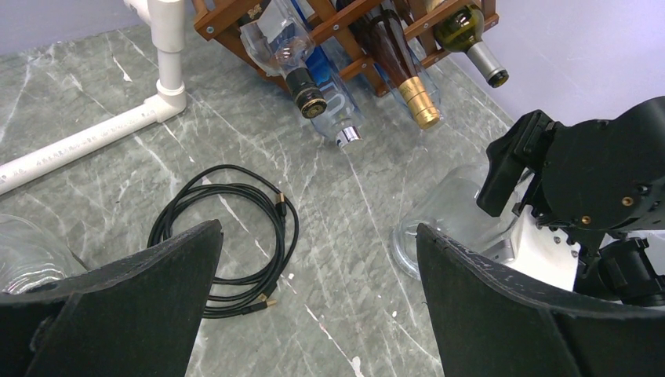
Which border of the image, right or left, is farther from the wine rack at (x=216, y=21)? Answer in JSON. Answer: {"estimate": "right"}
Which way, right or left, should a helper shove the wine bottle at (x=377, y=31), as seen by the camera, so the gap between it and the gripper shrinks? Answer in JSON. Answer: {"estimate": "left"}
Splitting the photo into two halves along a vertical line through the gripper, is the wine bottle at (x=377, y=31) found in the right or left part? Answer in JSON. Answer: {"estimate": "right"}
